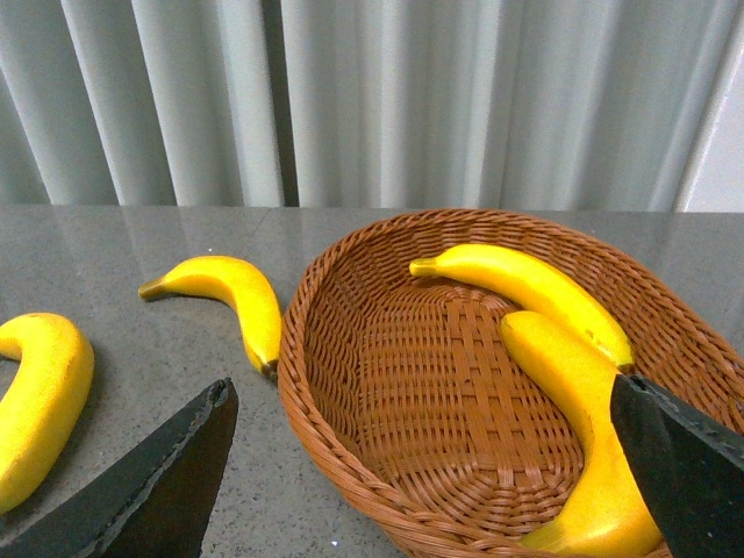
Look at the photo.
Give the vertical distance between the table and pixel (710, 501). 16.2 cm
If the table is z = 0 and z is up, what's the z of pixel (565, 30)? 21.6 cm
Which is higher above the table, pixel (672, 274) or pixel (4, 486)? pixel (4, 486)
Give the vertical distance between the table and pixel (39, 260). 0.0 cm
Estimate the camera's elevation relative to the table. 23.0 cm
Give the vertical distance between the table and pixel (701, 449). 16.9 cm
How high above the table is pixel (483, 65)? 17.9 cm
